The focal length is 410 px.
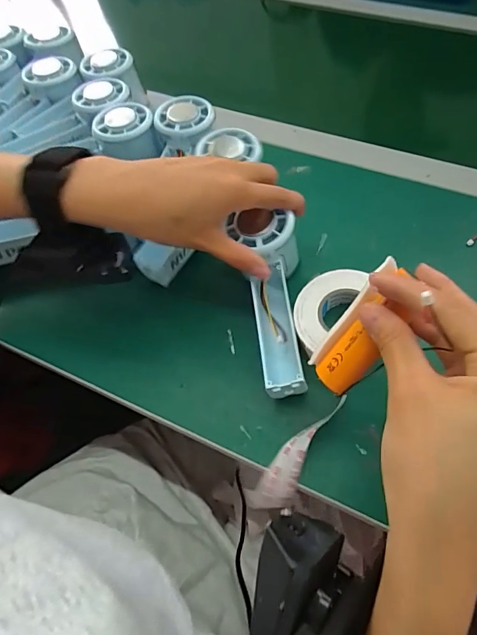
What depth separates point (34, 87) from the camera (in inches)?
18.65

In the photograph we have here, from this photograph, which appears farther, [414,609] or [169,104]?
[169,104]

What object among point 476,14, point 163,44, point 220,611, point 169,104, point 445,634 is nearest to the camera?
point 445,634

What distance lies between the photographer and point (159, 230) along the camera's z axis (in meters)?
0.276

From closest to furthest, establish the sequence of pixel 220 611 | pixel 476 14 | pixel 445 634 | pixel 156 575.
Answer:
pixel 445 634 → pixel 156 575 → pixel 220 611 → pixel 476 14

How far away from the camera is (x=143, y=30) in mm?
1146

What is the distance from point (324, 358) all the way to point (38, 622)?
0.163m

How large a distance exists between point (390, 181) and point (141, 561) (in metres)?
0.369

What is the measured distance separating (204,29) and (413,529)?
4.071 ft

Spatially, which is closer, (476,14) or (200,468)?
(200,468)

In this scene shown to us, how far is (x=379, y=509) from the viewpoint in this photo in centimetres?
25.7

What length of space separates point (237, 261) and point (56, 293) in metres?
0.184

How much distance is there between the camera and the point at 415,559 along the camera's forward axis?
14.6 cm

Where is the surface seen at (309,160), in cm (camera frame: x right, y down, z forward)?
(7.9, -17.1, 42.2)

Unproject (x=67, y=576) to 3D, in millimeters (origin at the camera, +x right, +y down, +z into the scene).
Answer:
(-73, 114, 221)

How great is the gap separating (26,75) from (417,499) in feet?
1.813

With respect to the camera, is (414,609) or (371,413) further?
(371,413)

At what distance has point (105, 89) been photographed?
445 mm

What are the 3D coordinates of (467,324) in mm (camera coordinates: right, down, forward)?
(96, 2, 159)

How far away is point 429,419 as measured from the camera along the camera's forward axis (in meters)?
0.148

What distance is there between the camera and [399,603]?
149 mm

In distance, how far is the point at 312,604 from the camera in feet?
0.565

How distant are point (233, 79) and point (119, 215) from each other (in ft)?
3.653
